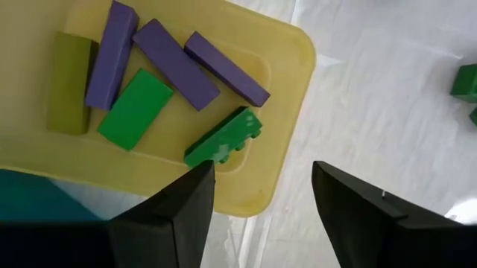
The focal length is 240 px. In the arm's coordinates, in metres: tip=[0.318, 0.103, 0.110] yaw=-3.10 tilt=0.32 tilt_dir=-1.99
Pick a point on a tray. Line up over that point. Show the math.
Tray: pixel (283, 52)
Going straight down, the gripper lands at: (237, 150)
Gap right in the image ≈ 0.047 m
Gap up in the image ≈ 0.085 m
Image right, in the arm's axes = (cos(yaw), sin(yaw)) = (cos(-3.10), sin(-3.10)) = (-0.999, -0.042)
Image up, in the arm's axes = (-sin(yaw), cos(yaw)) = (0.042, -0.999)
Move = gap right · image right + gap up · image up = 0.047 · (-0.999, -0.042) + 0.085 · (0.042, -0.999) = (-0.043, -0.087) m
Goal = tip + move = (0.318, 0.103) + (-0.043, -0.087) = (0.275, 0.016) m
Length of the move = √((-0.043)² + (-0.087)²) = 0.097 m
Lined up before the move (within 0.02 m)? 0.097 ≥ 0.02, so no
